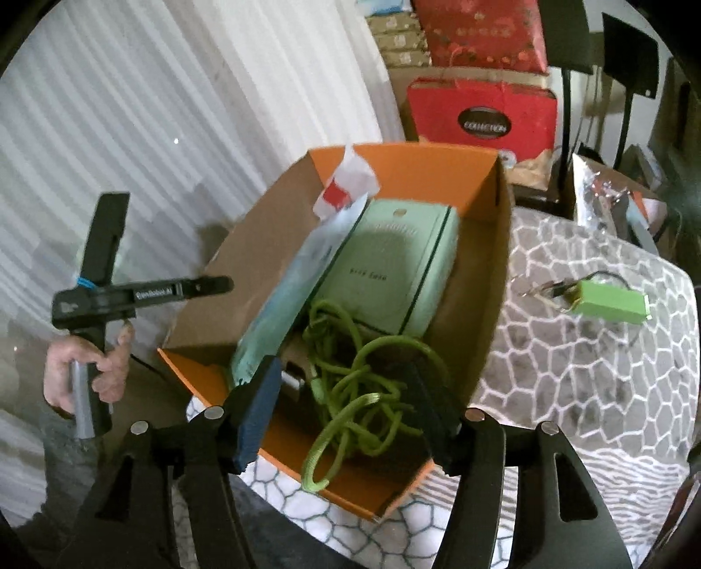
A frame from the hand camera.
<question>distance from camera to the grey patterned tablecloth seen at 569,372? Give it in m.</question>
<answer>0.167 metres</answer>
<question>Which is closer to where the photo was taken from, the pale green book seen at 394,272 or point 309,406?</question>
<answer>the pale green book seen at 394,272</answer>
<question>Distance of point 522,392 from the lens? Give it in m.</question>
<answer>0.178 metres</answer>
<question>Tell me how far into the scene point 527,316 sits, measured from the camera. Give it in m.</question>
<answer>0.209 metres</answer>
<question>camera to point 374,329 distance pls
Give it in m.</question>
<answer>0.175 metres</answer>
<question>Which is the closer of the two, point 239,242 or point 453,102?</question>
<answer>point 239,242</answer>
